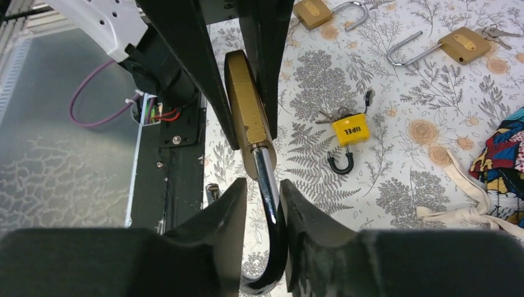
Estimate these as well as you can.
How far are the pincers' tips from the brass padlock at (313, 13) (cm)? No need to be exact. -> 45 cm
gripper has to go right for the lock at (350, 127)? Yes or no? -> yes
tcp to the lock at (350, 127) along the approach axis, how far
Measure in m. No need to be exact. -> 0.19 m
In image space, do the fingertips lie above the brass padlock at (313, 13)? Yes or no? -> no
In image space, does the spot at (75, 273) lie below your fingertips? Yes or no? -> yes
